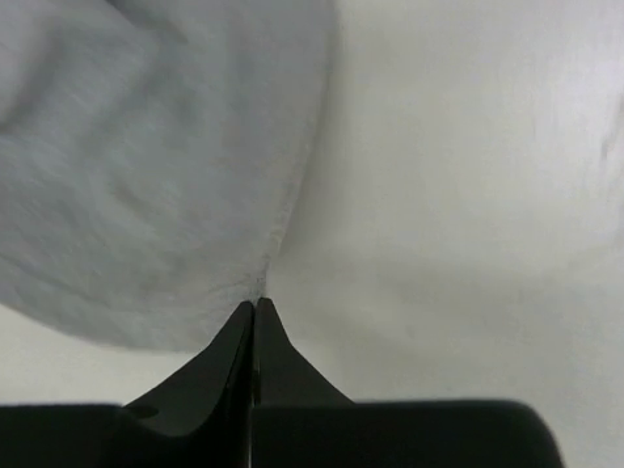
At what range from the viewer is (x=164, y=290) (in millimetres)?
265

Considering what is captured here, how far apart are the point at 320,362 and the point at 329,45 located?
0.138m

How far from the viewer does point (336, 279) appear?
0.226 meters

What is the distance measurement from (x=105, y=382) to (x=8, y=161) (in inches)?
5.46

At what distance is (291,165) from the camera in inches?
9.07

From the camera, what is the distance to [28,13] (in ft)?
0.871

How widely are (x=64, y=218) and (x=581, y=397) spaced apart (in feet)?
0.846

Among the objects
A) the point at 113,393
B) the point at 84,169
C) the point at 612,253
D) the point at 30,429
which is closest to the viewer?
the point at 30,429

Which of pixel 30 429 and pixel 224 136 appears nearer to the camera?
pixel 30 429

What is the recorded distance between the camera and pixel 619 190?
0.181 meters

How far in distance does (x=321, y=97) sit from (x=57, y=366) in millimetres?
232

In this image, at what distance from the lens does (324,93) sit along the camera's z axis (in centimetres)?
22.3

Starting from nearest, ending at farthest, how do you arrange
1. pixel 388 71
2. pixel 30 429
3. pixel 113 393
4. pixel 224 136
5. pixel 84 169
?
pixel 30 429 < pixel 388 71 < pixel 224 136 < pixel 84 169 < pixel 113 393

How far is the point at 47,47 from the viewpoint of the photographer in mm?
263

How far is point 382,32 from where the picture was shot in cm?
21.1

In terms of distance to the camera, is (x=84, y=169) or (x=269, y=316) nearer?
(x=269, y=316)

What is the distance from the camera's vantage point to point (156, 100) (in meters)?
0.248

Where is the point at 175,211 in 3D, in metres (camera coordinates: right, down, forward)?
(-0.068, -0.011, 0.251)

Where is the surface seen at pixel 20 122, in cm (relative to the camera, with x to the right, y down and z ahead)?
(-16.3, -6.2, 27.6)

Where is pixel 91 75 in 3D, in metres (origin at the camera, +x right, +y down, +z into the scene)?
(-0.114, -0.082, 0.258)

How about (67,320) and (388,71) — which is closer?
(388,71)

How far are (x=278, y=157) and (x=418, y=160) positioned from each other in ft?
0.204

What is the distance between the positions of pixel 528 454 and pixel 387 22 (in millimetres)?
203
